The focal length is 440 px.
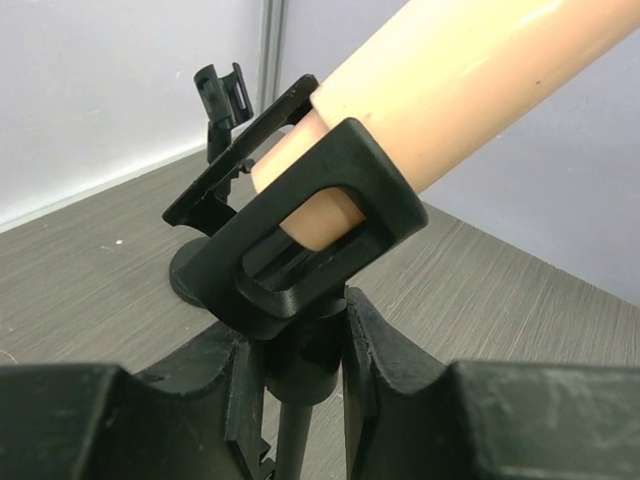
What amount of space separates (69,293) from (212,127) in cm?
24.5

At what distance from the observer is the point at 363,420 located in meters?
0.07

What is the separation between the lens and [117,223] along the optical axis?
557 mm

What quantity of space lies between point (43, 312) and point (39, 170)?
21.7 cm

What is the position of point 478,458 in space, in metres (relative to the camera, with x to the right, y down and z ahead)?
(0.012, 0.017, 0.034)

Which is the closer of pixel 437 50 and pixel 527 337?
pixel 437 50

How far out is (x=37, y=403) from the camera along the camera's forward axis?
0.03m

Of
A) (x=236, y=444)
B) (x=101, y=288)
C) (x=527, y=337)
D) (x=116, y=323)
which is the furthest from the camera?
(x=527, y=337)

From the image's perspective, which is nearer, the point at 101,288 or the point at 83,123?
the point at 101,288

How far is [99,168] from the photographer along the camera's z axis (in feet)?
2.04

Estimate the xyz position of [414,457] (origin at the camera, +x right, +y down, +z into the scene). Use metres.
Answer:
(0.011, 0.026, 0.052)

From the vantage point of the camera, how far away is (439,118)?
8.4 cm

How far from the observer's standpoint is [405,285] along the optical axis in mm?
553

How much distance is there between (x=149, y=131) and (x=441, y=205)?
1.559ft

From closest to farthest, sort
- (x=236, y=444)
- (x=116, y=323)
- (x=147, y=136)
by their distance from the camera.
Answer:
(x=236, y=444) → (x=116, y=323) → (x=147, y=136)

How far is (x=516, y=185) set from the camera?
0.65 m

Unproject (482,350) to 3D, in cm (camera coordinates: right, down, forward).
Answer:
(18.1, 12.3, 49.1)

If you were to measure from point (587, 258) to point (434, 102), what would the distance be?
660mm

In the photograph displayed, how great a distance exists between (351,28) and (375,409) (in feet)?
2.37

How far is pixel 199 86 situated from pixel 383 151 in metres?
0.33

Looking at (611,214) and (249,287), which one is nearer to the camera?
(249,287)

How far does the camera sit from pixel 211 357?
84mm

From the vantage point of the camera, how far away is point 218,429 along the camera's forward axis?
0.210 feet
